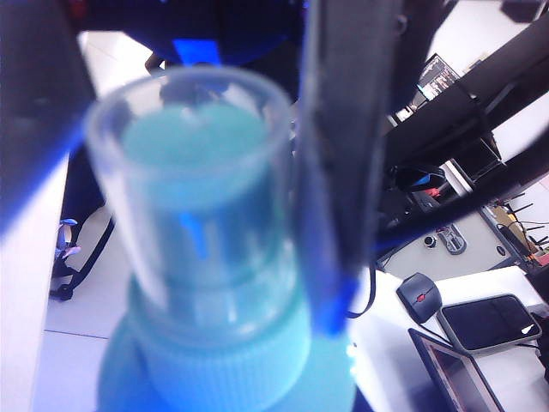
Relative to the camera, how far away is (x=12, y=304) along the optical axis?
0.629 feet

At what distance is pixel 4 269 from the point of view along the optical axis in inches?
7.85

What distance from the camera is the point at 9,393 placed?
16.8 cm
